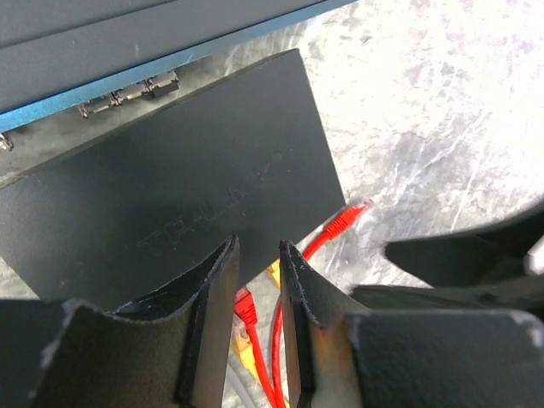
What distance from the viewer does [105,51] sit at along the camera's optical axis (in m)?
0.110

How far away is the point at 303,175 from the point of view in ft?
0.627

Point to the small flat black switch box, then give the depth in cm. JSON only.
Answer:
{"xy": [170, 195], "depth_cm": 14.9}

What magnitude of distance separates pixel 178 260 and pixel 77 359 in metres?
0.124

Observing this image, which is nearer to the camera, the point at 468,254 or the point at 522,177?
the point at 468,254

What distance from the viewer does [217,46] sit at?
0.132 metres

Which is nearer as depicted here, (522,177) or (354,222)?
(354,222)

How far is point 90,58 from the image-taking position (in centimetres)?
10.8

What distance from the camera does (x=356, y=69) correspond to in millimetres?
234

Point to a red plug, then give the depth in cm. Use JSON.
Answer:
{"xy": [245, 307], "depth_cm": 19.6}

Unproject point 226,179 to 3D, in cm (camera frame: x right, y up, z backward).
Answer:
(-2.2, 1.2, -16.4)

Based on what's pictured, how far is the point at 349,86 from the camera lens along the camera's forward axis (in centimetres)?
23.3

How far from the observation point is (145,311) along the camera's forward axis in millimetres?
69

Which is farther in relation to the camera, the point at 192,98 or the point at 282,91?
the point at 282,91

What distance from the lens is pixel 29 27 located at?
0.098 meters

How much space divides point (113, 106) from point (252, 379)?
19.5 cm

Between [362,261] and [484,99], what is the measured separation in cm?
22.2

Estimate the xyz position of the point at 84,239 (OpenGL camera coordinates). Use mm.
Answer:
(-74, -14, -132)

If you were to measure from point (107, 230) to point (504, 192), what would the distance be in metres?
0.456
